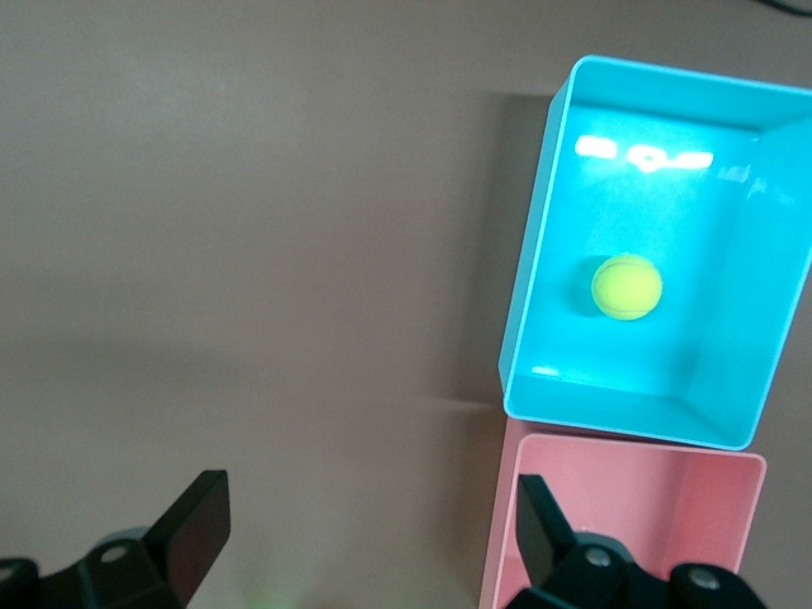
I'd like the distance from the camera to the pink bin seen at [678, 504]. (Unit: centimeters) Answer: approx. 58.6 cm
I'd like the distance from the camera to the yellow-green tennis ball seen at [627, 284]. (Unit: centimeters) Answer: approx. 47.3 cm
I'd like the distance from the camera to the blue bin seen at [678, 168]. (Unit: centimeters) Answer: approx. 50.7 cm
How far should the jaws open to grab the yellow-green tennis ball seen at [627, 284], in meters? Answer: approx. 0.065 m
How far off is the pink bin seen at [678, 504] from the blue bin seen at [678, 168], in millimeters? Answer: approx. 393 mm
